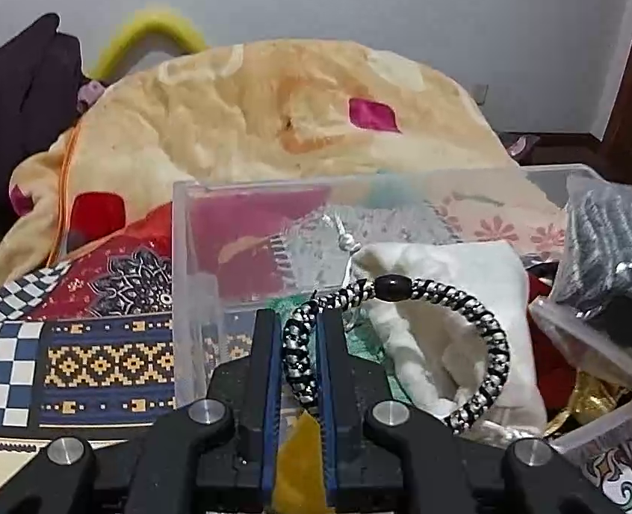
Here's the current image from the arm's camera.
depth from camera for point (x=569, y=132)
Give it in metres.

about 2.076 metres

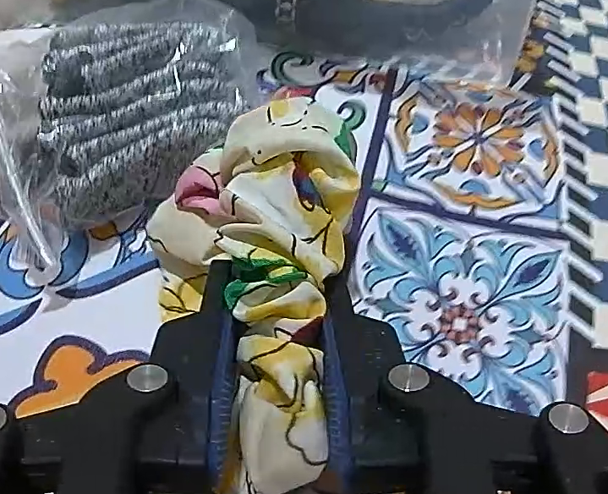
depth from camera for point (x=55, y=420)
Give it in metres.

about 0.075 metres

